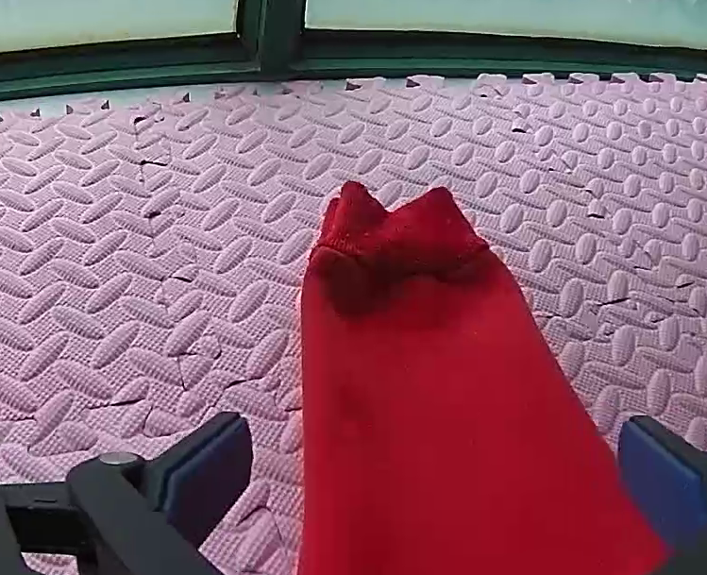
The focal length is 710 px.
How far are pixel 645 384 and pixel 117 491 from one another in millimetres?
325

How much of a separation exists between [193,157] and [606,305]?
0.927 ft

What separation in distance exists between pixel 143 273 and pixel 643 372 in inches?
11.04

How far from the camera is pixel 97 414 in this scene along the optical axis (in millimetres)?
308

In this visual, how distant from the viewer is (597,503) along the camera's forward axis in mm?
269

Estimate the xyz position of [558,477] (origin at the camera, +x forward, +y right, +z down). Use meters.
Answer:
(0.282, 0.085, 0.081)

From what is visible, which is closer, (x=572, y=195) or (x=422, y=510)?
(x=422, y=510)

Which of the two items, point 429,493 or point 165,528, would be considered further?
point 429,493

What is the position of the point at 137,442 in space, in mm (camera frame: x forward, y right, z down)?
(300, -98, 69)

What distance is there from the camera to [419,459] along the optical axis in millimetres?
291

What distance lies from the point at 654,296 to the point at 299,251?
0.721ft

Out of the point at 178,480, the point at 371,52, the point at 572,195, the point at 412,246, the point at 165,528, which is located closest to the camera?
the point at 165,528

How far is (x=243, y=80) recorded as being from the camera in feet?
1.78

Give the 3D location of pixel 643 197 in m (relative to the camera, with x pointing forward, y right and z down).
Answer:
(0.492, 0.217, -0.067)

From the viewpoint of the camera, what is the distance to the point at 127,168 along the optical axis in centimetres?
44.1

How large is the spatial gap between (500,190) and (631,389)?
179mm

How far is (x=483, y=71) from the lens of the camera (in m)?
0.62

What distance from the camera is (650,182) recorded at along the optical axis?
509mm

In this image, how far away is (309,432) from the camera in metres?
0.28

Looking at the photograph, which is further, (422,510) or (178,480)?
(422,510)

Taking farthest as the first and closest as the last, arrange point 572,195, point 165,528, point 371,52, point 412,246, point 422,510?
point 371,52, point 572,195, point 412,246, point 422,510, point 165,528

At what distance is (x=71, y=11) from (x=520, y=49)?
1.378ft

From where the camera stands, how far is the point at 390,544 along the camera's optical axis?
0.25 meters
